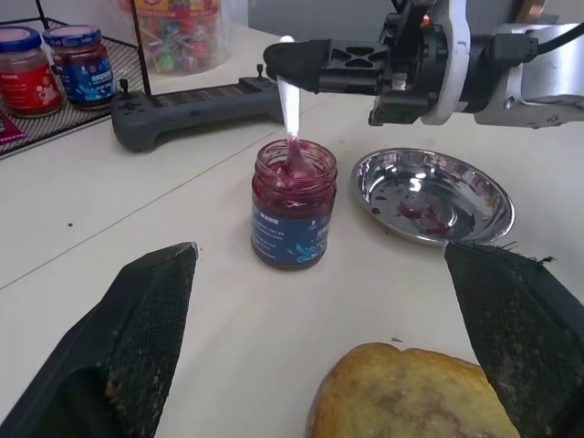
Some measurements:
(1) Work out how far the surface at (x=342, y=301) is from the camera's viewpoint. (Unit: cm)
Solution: 24.9
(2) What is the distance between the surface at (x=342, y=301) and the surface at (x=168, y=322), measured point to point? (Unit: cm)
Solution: 18.5
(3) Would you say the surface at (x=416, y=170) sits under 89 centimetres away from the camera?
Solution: Yes
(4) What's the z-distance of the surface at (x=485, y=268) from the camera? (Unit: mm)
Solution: 80
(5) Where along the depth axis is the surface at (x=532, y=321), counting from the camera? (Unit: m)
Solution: 0.066
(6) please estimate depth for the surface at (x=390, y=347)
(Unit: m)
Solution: 0.206
